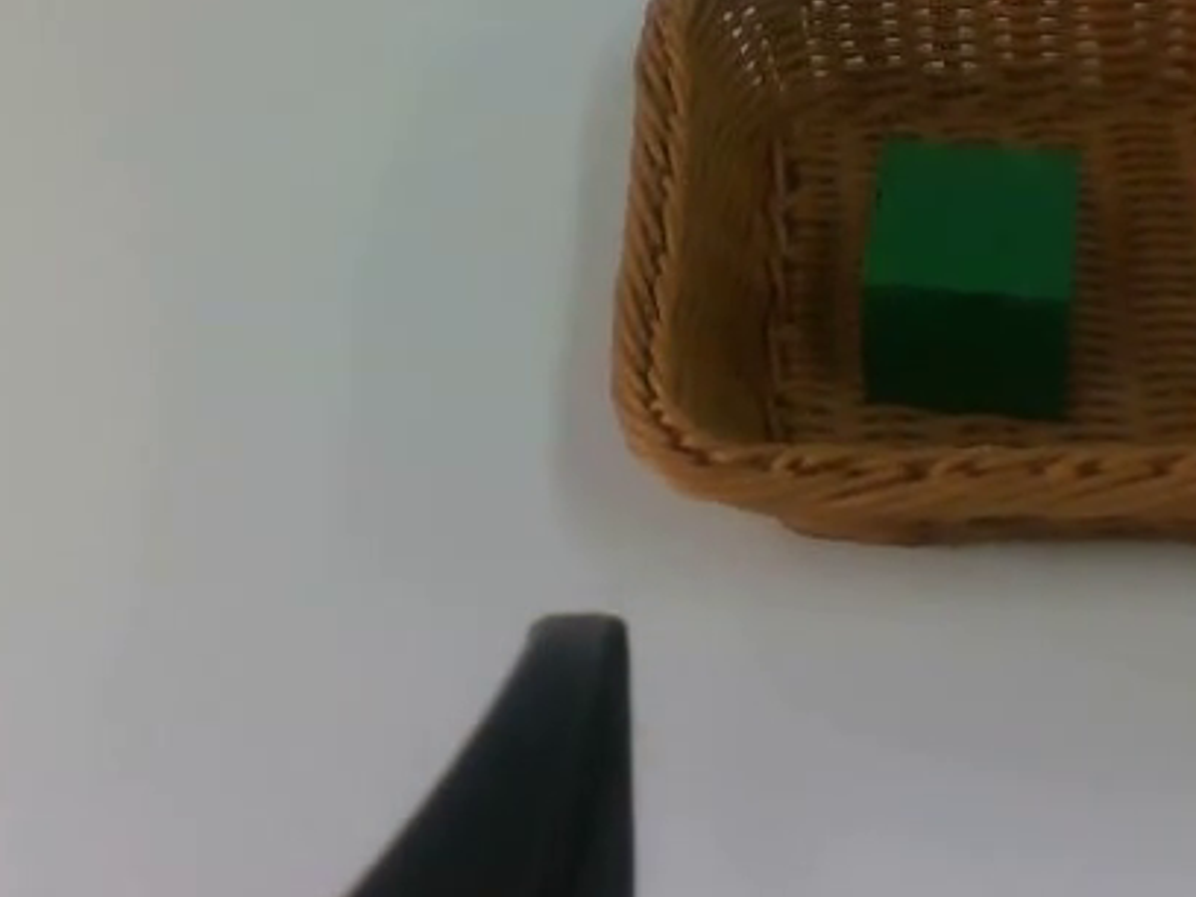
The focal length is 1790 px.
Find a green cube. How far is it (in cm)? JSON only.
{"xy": [968, 268], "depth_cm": 42.4}
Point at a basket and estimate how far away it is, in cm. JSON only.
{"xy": [1188, 33], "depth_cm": 50.9}
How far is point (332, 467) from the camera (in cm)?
48.0
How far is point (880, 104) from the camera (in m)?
0.526
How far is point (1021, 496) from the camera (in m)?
0.384
